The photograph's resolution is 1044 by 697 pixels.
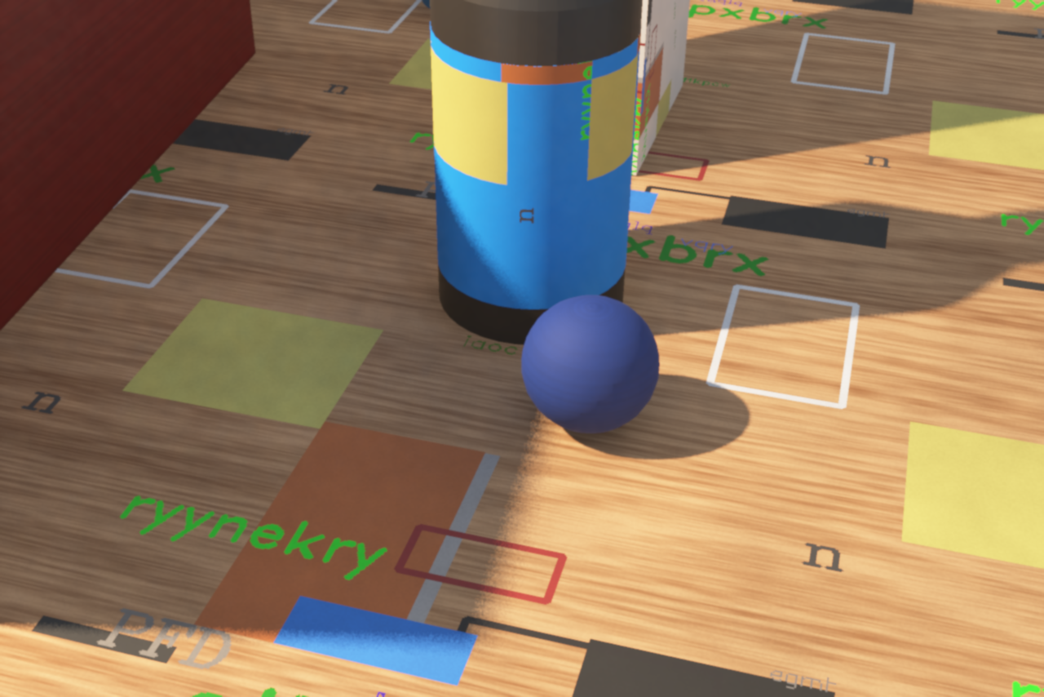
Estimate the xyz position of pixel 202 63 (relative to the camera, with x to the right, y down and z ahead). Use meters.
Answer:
(-0.143, -0.128, 0.596)

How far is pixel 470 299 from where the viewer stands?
1.490 feet

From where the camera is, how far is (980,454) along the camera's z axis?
411 millimetres

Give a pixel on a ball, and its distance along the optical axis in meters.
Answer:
[590, 364], 0.390 meters

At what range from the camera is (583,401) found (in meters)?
0.393

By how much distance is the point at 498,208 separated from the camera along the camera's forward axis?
0.427 meters

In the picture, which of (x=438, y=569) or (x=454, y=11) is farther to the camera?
(x=454, y=11)

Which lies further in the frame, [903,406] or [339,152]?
[339,152]

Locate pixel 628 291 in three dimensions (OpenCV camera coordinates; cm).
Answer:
(3.9, -2.1, 48.4)

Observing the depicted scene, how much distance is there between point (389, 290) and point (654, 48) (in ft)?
0.511

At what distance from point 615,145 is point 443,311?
0.091 metres

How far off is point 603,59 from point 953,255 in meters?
0.182

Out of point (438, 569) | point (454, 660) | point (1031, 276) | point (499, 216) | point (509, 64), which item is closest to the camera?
point (454, 660)

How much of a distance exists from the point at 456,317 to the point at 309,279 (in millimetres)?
62

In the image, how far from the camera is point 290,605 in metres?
0.357

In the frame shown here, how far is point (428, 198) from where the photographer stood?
53.9 cm

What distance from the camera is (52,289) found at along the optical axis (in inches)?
18.95

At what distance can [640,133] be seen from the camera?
547 mm
